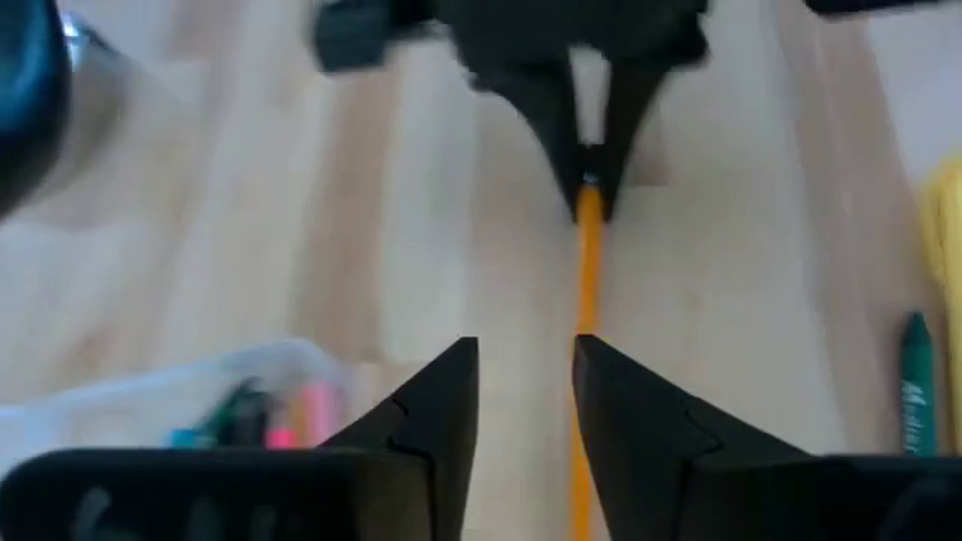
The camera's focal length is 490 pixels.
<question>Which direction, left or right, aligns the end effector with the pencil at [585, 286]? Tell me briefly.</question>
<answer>Relative to my fingers, the pencil at [585, 286] is on my right.</answer>
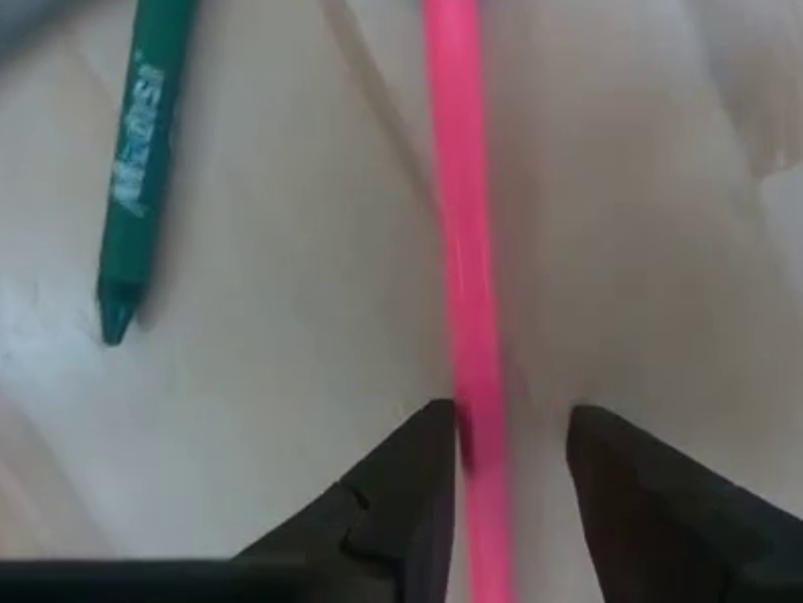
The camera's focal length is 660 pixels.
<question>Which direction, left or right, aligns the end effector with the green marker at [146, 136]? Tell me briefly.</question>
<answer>Relative to my fingers, the green marker at [146, 136] is on my left.</answer>
